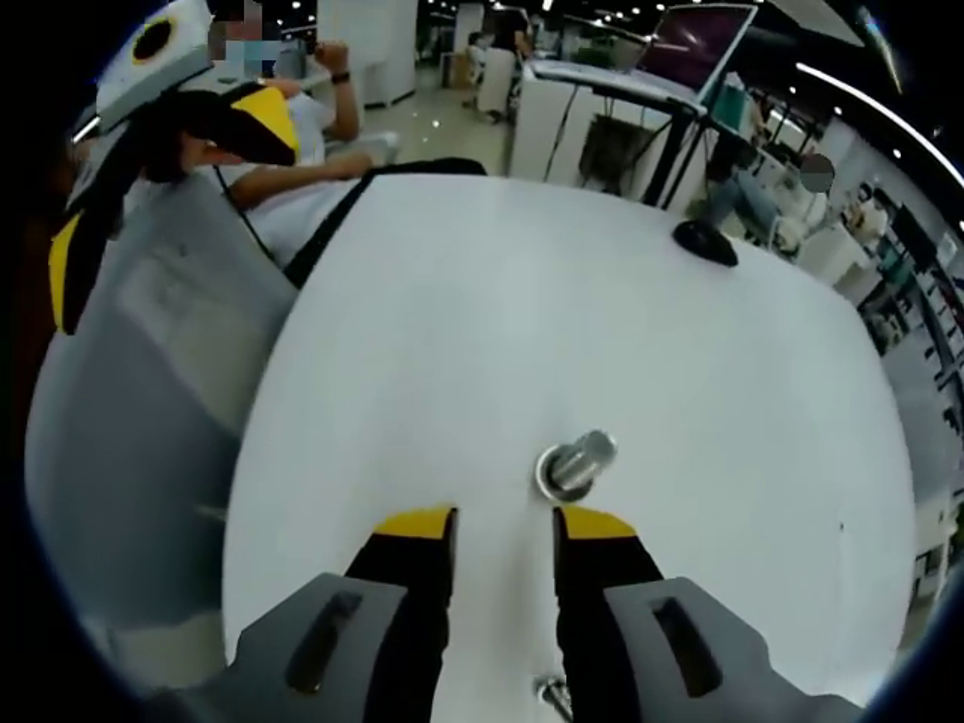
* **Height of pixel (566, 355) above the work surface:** 0 millimetres
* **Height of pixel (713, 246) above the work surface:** 18 millimetres
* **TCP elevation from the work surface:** 55 millimetres
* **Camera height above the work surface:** 193 millimetres
